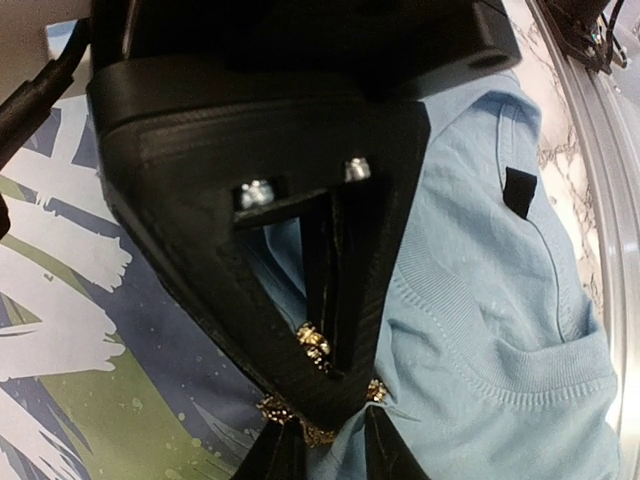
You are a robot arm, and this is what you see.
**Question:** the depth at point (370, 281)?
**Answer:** 8 cm

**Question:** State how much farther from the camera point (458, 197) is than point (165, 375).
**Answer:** 3 cm

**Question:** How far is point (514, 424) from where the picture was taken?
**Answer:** 10 cm

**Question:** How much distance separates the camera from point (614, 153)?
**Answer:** 18 cm

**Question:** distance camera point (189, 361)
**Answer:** 10 cm

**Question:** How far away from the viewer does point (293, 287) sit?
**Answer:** 11 cm

